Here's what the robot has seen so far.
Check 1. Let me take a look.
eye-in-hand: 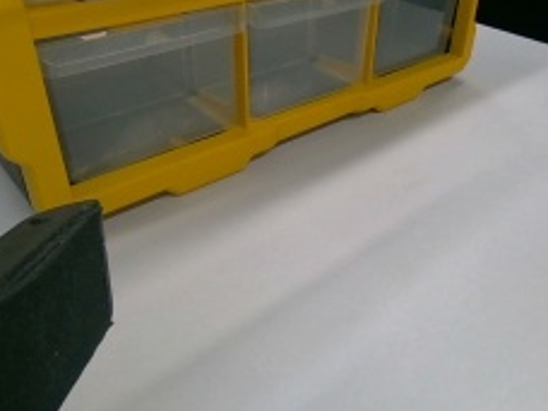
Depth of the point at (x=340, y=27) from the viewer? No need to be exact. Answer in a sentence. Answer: I'd estimate 0.37 metres.
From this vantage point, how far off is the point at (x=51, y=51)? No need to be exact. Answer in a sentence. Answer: Its depth is about 0.24 metres.
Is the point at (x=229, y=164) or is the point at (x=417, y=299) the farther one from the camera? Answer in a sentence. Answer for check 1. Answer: The point at (x=229, y=164) is further away.
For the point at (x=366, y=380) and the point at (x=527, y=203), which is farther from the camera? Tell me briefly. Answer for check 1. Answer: The point at (x=527, y=203), I'd say.
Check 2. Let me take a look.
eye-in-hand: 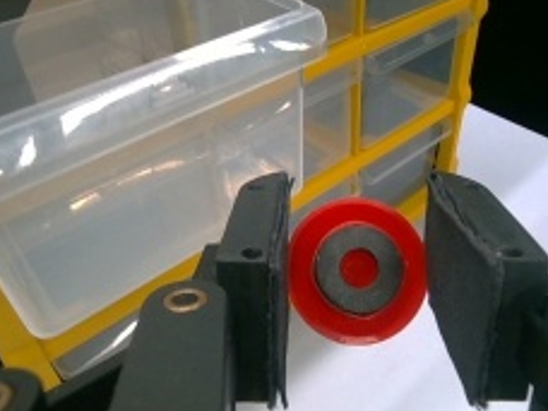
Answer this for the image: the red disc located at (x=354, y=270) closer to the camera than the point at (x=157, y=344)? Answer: nope
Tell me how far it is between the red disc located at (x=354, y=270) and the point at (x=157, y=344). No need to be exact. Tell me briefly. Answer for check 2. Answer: Approximately 0.04 metres.
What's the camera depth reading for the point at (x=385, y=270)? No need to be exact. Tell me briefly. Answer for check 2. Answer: Maybe 0.09 metres.
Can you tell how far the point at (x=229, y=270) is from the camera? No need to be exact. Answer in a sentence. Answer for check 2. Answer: It's 0.07 metres away.
